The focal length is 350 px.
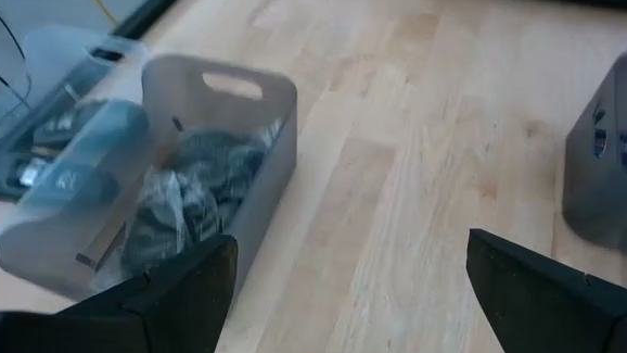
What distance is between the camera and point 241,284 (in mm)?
275

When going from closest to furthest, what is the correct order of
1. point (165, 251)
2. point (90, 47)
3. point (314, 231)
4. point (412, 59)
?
point (165, 251) → point (314, 231) → point (90, 47) → point (412, 59)

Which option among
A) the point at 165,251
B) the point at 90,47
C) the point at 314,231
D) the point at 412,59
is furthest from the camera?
the point at 412,59

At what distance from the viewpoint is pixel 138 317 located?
0.191ft

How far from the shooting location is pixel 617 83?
11.05 inches

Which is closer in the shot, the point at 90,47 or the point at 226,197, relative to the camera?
the point at 226,197

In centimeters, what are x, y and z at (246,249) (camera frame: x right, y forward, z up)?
(-5.0, 26.4, -5.5)

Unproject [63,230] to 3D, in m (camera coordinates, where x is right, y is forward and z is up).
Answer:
(-0.183, 0.257, -0.040)

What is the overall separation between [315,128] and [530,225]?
214 mm

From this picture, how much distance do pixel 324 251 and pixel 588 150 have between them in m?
0.225

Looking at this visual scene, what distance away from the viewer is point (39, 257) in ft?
0.775

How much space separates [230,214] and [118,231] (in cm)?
11.5

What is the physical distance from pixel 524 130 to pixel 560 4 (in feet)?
0.751

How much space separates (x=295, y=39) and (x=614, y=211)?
1.193ft

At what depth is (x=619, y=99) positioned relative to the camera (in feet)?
0.946

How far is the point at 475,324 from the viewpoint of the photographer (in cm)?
25.3

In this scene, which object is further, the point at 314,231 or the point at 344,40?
the point at 344,40

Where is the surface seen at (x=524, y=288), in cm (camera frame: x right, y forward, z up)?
(4.8, 7.9, -2.6)

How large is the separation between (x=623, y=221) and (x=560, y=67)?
22.0 centimetres

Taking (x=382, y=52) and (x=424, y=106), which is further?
(x=382, y=52)

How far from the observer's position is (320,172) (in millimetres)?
334

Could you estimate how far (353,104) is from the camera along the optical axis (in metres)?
0.376

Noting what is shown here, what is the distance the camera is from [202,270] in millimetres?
80
